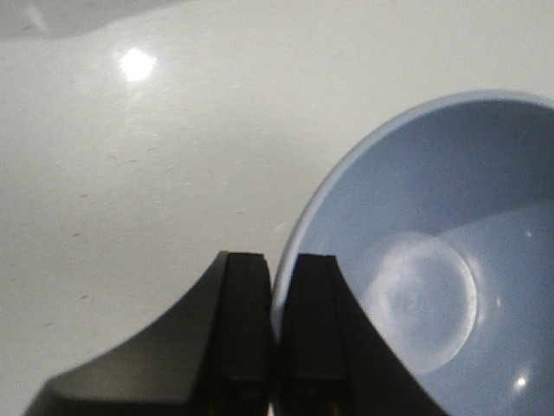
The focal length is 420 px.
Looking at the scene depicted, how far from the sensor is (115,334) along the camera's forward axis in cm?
24.6

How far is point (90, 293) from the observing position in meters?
0.249

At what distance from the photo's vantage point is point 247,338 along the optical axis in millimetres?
80

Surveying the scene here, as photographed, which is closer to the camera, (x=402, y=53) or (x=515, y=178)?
(x=515, y=178)

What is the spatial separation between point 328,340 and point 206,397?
0.024 m

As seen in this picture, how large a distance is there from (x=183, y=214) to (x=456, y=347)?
0.164 metres

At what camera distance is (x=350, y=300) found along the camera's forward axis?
0.093 m

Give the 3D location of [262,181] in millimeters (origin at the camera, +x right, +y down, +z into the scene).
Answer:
(-9, -4, 264)

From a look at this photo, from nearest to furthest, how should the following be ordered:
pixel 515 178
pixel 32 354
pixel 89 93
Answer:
pixel 515 178, pixel 32 354, pixel 89 93

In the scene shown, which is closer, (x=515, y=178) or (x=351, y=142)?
(x=515, y=178)

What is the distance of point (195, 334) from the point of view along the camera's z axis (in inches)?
2.99

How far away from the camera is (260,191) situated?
0.863 feet

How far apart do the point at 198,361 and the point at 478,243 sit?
0.131m

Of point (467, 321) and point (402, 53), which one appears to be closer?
point (467, 321)

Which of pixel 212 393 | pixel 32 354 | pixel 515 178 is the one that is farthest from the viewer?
pixel 32 354

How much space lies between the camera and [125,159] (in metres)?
0.262

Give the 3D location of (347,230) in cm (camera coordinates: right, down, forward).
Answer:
(2.4, 1.5, 14.9)

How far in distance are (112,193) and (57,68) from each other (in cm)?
8.8

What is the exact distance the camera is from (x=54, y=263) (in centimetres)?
25.0

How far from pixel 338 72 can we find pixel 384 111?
0.040 meters

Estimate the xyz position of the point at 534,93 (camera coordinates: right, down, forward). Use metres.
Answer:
(0.172, -0.064, 0.286)

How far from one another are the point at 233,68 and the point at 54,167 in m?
0.126

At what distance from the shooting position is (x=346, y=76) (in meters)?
0.280
